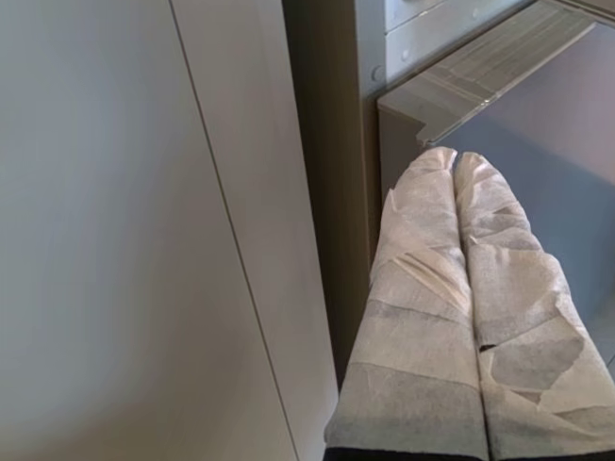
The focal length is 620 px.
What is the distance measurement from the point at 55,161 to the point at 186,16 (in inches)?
3.56

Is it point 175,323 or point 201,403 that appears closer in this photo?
point 175,323

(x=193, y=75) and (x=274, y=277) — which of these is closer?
(x=193, y=75)

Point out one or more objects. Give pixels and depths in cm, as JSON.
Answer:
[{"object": "grey panel", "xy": [577, 143], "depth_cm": 56.4}, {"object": "white cabinet wall", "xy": [30, 189], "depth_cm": 29.9}]

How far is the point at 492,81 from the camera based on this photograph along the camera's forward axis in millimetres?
408

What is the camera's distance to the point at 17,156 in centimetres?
28.6

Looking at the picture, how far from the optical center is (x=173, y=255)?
1.262ft

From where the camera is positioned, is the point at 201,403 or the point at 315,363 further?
the point at 315,363

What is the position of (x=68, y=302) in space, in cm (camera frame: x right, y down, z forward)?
(-12.3, 3.7, 35.0)

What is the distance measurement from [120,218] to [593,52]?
386mm

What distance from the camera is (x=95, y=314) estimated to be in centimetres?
36.7

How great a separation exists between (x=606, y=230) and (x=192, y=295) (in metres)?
0.669

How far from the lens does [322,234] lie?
0.529 metres

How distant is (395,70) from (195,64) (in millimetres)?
149

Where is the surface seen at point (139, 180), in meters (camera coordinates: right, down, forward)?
(-0.086, -0.027, 0.338)

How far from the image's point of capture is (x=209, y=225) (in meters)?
0.395

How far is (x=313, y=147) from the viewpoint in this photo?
457 mm

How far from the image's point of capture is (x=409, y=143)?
0.391 metres
